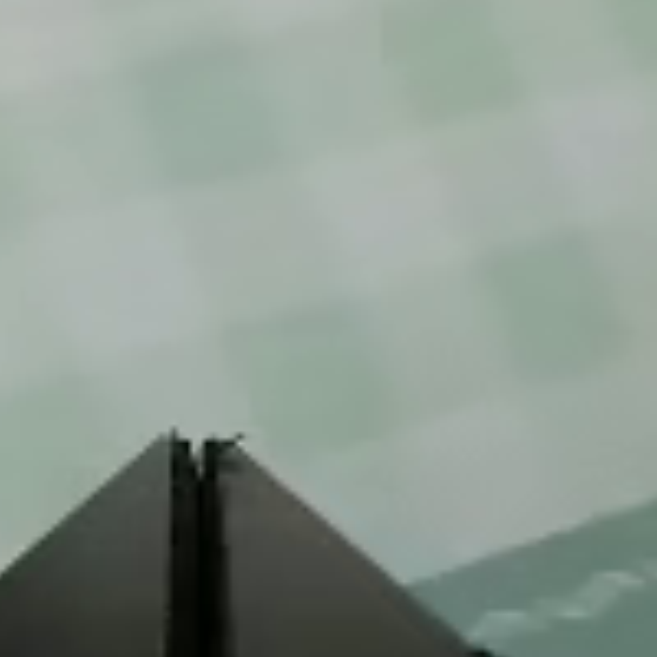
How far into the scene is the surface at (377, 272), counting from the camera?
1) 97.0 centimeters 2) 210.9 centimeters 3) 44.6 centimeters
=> 3
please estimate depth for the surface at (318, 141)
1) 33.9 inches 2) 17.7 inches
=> 2
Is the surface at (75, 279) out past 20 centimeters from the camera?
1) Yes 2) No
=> 1
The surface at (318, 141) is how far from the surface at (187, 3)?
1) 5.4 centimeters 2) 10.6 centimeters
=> 1
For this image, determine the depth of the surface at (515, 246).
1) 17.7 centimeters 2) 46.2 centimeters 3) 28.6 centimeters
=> 2
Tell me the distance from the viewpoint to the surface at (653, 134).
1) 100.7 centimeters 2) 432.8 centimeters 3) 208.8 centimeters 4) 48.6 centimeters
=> 4
